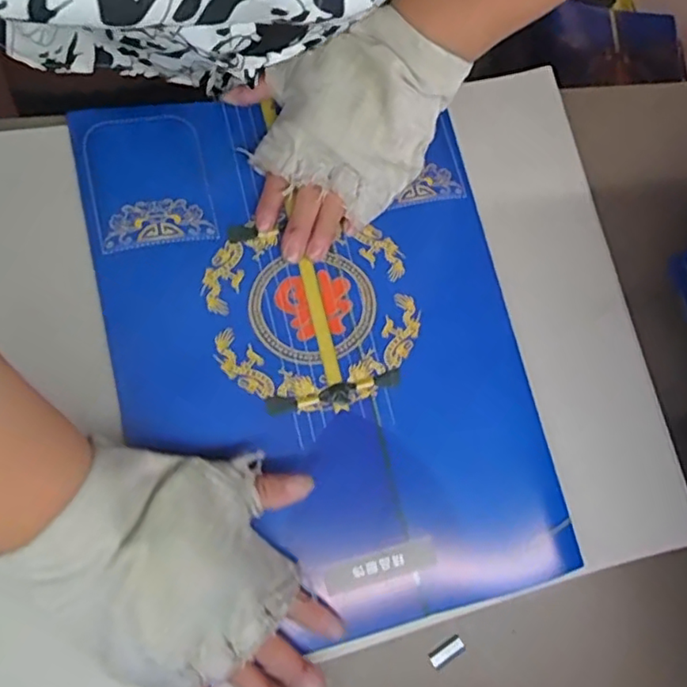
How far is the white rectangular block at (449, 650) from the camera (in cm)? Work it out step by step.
Edges: (430, 664), (462, 640)
True span ≈ 2.6 cm
Span in pixels = √((462 − 430)² + (664 − 640)²) = 40 px
Focal length ≈ 600 px
Distance from the camera = focal length × true span ÷ span in pixels = 600 × 2.6 ÷ 40 = 39.0 cm
